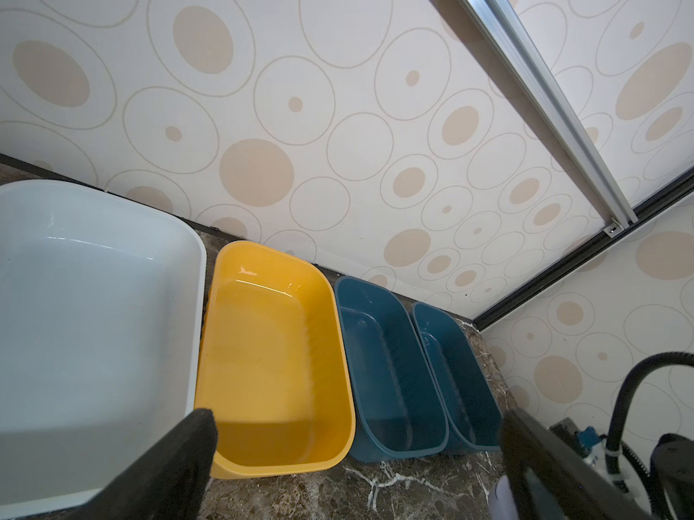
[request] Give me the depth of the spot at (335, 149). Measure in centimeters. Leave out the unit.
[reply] 43.5
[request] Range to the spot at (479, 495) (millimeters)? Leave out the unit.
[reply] 446
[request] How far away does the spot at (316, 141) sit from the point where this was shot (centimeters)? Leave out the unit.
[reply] 42.0
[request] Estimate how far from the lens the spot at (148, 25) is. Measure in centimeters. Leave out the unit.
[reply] 30.2
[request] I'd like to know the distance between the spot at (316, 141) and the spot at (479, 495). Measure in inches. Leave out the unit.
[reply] 22.1
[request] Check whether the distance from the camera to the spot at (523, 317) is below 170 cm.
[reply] Yes
